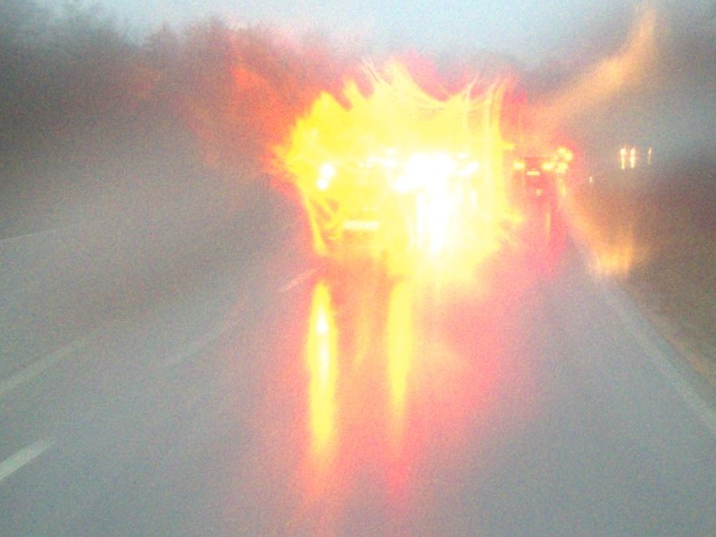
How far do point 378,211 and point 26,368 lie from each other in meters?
10.8

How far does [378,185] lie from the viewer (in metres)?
20.9

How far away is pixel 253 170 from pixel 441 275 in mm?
37154

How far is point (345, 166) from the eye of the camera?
21.1 meters

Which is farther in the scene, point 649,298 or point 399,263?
point 399,263

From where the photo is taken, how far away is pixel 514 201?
56943 mm

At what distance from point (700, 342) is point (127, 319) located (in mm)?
5215

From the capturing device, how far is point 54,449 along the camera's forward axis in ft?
25.5

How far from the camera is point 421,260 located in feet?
69.0

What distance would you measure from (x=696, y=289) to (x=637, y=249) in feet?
23.8

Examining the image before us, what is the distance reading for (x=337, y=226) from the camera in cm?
2103

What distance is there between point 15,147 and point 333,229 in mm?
26827

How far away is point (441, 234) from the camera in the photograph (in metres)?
21.1

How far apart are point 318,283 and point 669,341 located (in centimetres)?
856

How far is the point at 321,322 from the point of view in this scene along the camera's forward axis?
21.1m

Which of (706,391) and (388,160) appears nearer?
(706,391)

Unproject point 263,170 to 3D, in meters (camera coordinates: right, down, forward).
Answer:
(-3.67, -3.67, 57.58)

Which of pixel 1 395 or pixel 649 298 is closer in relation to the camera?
pixel 1 395

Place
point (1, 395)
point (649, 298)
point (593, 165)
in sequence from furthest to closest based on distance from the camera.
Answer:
point (593, 165)
point (649, 298)
point (1, 395)

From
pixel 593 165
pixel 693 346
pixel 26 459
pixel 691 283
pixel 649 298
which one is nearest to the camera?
pixel 26 459

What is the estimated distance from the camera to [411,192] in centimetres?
2091

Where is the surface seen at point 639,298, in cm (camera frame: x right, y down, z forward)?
(326, 34, 1694)

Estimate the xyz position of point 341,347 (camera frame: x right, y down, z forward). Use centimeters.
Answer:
(-21, 106, 2107)
